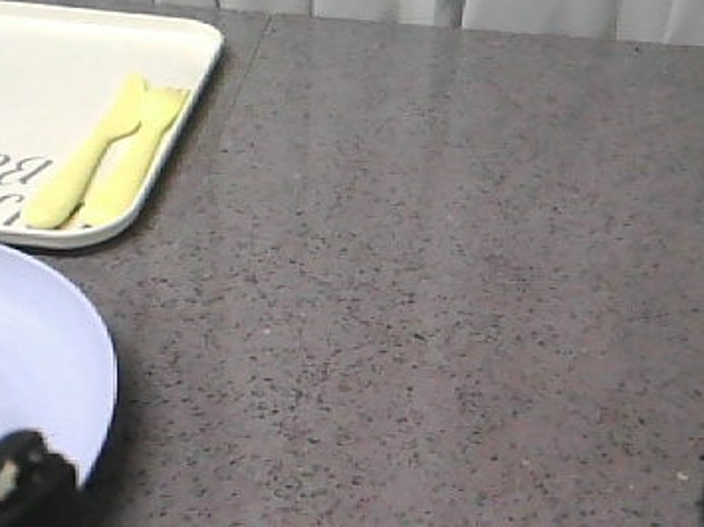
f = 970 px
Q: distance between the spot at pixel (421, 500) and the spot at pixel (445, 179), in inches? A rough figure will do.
Approximately 9 inches
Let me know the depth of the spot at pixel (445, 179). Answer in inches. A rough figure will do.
Approximately 21 inches
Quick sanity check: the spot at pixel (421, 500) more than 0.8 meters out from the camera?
Nope
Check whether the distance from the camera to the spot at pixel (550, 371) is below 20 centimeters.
Nope
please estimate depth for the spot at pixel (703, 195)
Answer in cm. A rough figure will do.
Approximately 54 centimeters
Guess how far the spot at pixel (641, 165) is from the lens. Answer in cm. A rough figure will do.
Approximately 57 centimeters
